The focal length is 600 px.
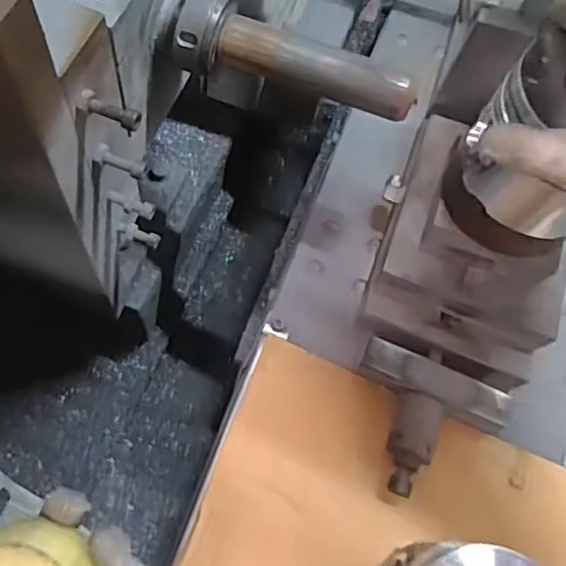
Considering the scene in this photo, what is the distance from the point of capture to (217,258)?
2.875 ft

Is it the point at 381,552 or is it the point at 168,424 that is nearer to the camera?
the point at 381,552

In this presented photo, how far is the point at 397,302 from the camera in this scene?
48.5cm

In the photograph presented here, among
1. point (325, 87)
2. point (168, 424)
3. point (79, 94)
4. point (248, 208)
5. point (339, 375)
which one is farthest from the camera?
point (248, 208)

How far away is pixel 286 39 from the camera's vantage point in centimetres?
37.3

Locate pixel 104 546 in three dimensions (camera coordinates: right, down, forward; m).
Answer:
(-0.091, 0.129, 0.316)

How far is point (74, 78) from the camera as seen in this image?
295 mm

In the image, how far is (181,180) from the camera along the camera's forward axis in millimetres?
654

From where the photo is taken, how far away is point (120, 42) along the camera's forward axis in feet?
1.078

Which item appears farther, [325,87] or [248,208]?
[248,208]

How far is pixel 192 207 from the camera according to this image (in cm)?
67.0

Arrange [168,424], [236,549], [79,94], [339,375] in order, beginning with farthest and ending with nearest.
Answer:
[168,424], [339,375], [236,549], [79,94]

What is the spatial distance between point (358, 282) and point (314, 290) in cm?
3.6

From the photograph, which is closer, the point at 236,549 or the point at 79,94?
the point at 79,94

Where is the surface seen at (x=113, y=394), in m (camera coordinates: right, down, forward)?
(-0.206, 0.130, 0.729)

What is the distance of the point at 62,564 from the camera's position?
294 mm

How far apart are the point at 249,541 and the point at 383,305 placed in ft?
0.619

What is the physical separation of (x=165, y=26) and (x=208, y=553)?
35.3 centimetres

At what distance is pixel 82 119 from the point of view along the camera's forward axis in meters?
0.323

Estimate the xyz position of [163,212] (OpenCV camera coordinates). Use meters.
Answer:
(-0.131, -0.077, 0.635)

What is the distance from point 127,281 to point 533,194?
0.383 m

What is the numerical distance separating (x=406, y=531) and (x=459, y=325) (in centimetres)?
14.4

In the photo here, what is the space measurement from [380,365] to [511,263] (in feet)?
0.380
